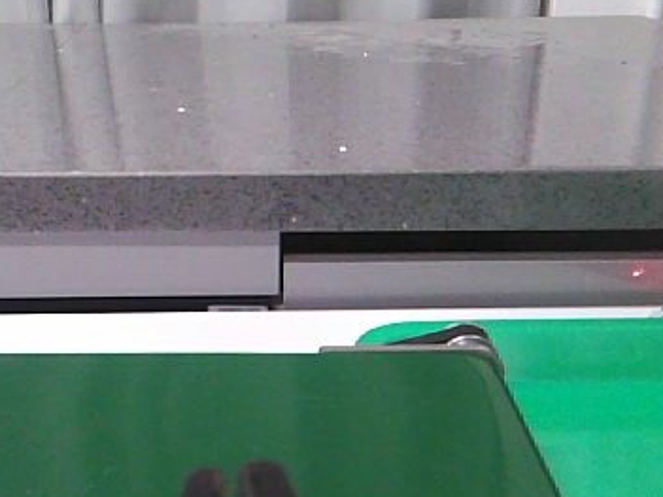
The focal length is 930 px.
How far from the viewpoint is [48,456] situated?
332 millimetres

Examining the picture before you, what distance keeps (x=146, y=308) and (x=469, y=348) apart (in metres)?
0.264

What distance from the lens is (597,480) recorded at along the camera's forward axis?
44.6cm

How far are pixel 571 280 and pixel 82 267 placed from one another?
12.48 inches

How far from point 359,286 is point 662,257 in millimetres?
191

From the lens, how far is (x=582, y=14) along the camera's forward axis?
45.92 inches

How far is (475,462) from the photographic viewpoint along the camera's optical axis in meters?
0.339

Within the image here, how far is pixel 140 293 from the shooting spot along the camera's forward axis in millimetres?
601

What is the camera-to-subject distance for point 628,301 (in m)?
0.632

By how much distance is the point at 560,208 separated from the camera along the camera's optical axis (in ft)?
1.941

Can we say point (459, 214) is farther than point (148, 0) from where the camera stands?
No

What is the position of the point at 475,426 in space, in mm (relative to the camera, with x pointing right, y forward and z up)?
(54, 362, -68)

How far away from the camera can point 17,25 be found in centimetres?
107.9

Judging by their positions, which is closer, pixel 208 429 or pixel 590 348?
pixel 208 429

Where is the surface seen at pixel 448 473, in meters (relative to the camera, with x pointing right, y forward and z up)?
(0.041, 0.332, -0.079)

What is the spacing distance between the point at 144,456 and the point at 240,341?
0.236 metres

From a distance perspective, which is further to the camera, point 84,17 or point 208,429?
point 84,17
